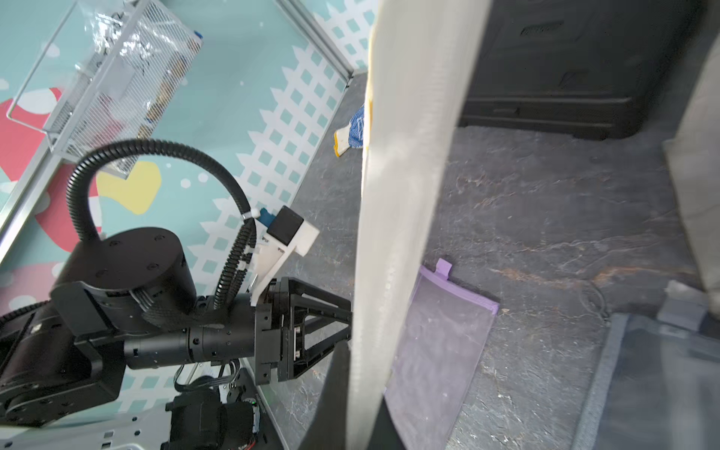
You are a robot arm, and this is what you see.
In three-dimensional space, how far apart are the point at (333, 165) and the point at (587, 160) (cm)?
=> 45.7
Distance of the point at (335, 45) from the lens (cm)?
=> 70.2
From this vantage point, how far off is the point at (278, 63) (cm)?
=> 64.9
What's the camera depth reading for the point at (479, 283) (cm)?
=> 30.9
